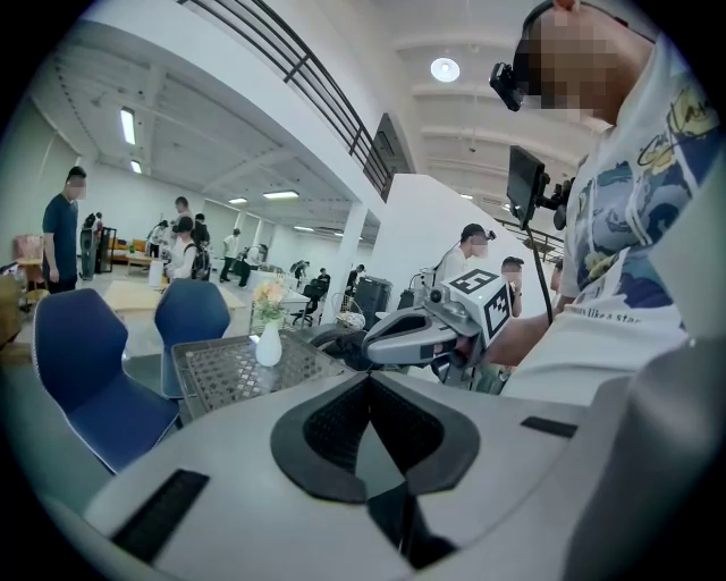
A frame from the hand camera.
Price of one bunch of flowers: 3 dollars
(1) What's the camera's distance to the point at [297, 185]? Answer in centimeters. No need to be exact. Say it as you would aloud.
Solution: Three hundred twenty-six centimetres.
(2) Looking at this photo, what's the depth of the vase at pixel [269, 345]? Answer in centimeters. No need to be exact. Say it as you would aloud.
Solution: Sixty centimetres.
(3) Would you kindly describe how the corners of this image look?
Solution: The corners are black, as the wide-angle lens gives a rounded view.
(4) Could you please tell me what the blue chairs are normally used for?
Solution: Sitting on
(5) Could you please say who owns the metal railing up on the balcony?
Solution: I'm sorry, but the photo can't tell me who owns the railing.
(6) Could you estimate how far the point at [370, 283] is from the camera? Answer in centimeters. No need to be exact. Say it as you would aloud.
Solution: Three hundred fourteen centimetres.
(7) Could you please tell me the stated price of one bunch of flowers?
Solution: 3 dollars
